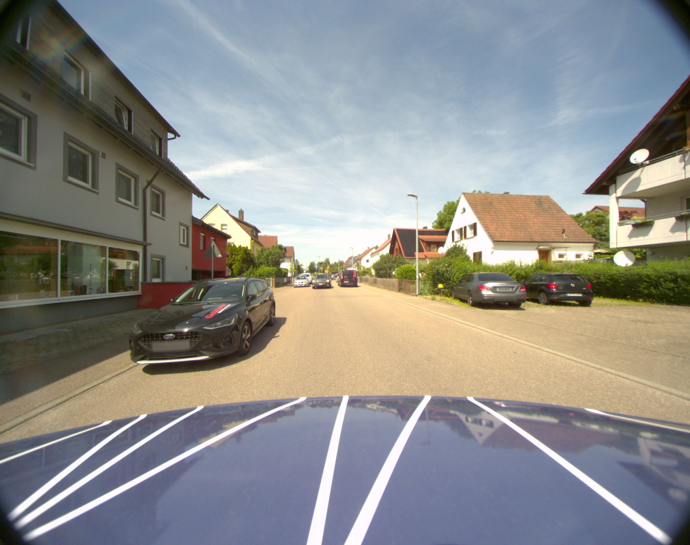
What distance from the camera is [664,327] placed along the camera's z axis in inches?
278

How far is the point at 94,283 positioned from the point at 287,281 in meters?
28.6

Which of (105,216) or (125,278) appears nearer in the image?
(105,216)

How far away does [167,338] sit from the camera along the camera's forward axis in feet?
12.3

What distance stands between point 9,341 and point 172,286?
480 cm

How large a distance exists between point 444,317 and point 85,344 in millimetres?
10230

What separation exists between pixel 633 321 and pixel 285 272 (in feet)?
111

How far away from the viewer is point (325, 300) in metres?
14.9

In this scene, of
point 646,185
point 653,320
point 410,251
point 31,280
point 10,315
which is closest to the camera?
point 10,315

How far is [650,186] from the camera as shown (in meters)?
11.6

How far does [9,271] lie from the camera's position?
27.1 feet

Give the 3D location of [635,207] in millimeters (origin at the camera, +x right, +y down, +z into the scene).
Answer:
(49338, -11448, 41382)

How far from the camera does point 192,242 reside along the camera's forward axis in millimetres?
15080

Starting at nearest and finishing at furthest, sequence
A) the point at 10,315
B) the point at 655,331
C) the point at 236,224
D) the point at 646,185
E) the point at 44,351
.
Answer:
the point at 44,351 < the point at 10,315 < the point at 655,331 < the point at 646,185 < the point at 236,224

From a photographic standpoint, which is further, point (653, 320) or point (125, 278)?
point (125, 278)

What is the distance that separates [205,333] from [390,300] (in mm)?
11635

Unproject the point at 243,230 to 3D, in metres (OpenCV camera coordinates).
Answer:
(-13.67, -5.96, 32.31)

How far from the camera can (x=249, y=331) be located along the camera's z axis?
16.8 ft

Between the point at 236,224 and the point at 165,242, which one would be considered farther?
the point at 236,224

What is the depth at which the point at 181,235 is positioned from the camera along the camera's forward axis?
14.3m

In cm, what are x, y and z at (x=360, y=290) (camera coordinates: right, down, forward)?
(131, 144, 2341)

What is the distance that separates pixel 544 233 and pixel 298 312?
21965 millimetres

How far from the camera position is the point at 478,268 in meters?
14.1
